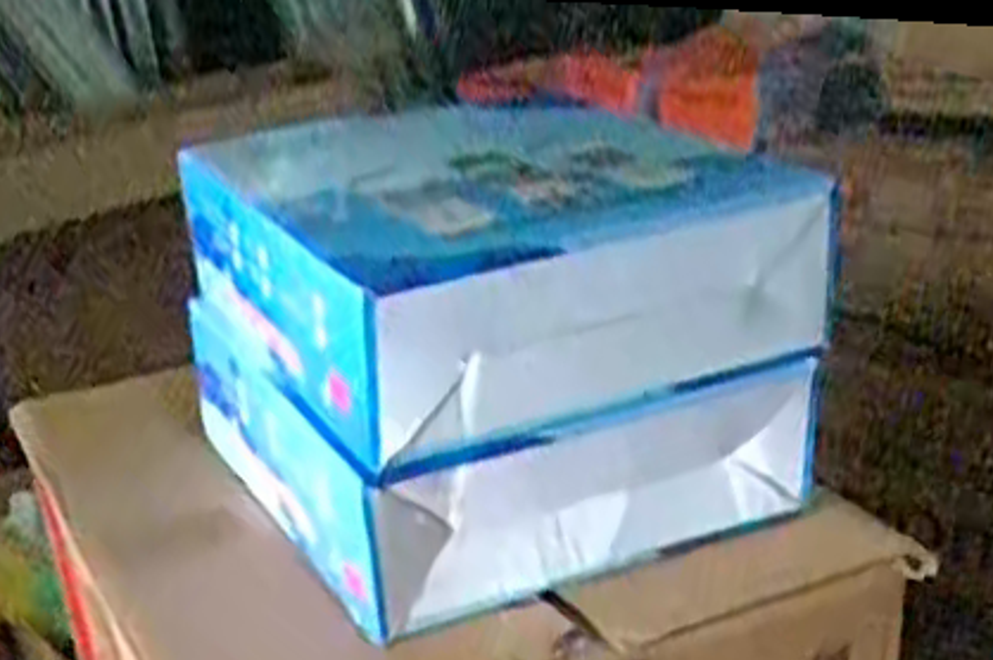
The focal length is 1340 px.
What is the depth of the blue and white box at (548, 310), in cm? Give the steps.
Edge pixels: (207, 299), (836, 185)
Actual size: about 31.9 cm
Size in the image = sqrt((836 - 207)^2 + (299 - 185)^2) = 639 px
Depth = focal length * actual size / size in the image = 1340 * 31.9 / 639 = 66.9 cm
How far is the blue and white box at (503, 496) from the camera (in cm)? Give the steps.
Edge pixels: (201, 421), (813, 481)
Actual size: about 31.5 cm
Size in the image = sqrt((813 - 201)^2 + (481 - 421)^2) = 615 px
Depth = focal length * actual size / size in the image = 1340 * 31.5 / 615 = 68.6 cm
